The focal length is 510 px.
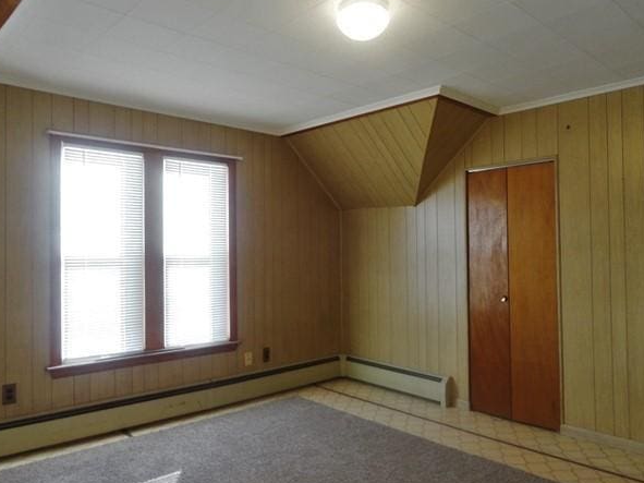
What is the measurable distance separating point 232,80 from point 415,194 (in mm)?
1888

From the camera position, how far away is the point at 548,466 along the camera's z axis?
9.94 feet

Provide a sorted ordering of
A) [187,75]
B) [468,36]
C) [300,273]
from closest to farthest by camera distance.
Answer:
[468,36] → [187,75] → [300,273]

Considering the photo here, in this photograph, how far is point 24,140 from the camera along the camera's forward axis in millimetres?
3272

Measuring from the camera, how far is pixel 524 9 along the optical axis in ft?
7.63

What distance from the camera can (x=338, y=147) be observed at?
4.40 m

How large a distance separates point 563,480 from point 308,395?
2232 mm

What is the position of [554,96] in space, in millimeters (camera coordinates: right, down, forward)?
(1636, -1021, 3588)

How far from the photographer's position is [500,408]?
390 cm

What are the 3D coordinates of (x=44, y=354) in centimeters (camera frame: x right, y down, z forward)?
(-184, 75, 331)

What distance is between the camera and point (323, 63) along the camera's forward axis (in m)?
2.98

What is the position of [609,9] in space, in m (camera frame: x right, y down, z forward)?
(1.31, -1.06, 2.33)

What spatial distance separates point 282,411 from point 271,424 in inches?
11.9

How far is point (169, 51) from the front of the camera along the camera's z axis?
2.78m

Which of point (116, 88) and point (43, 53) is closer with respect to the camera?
point (43, 53)

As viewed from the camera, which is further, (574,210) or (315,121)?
(315,121)

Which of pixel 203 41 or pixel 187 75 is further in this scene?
pixel 187 75

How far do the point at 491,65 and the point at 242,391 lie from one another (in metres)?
3.16

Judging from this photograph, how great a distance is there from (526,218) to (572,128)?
2.28 feet

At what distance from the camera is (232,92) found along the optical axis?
349 centimetres

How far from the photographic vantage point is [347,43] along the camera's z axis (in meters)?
2.68

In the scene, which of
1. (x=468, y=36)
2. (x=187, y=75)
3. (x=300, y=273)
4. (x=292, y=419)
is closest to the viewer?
(x=468, y=36)

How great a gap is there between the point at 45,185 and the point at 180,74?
1.19 metres
